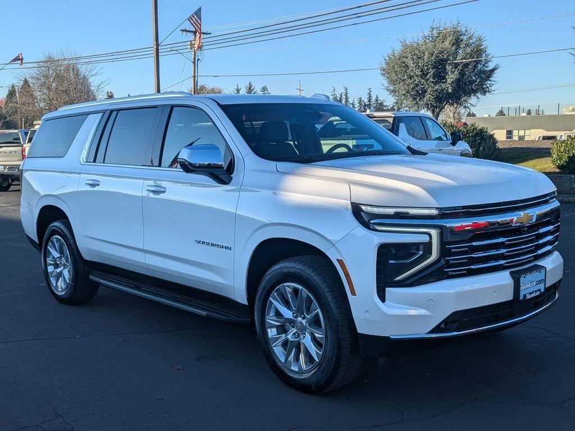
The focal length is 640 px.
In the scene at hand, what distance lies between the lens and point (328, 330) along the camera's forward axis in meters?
3.91

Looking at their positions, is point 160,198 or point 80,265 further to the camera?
point 80,265

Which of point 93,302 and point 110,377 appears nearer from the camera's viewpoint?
point 110,377

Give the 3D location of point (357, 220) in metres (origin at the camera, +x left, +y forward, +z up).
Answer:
(-0.41, 3.75, -0.03)

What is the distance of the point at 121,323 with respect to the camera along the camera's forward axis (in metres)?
5.94

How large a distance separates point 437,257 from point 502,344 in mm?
1901

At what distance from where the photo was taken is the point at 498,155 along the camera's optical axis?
2575cm

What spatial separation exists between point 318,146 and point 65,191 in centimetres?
278

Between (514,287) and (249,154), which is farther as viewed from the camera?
(249,154)

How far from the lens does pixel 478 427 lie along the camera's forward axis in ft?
12.1

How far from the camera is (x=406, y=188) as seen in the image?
3.76 meters

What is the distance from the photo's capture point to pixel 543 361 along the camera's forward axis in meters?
4.71

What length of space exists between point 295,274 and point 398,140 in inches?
86.6

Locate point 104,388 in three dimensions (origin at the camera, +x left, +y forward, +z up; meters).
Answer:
(1.24, 4.34, -1.17)

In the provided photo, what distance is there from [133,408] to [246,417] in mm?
731

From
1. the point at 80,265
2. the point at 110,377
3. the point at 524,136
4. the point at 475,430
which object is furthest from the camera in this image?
the point at 524,136

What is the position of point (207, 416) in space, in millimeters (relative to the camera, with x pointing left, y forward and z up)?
(486, 3893, -1219)

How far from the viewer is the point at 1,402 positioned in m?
4.12

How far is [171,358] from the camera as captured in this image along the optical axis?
4.93 meters

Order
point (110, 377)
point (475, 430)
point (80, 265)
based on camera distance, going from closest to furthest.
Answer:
point (475, 430), point (110, 377), point (80, 265)

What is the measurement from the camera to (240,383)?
4.41m

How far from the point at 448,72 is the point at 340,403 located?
33395mm

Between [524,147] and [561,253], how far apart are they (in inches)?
905
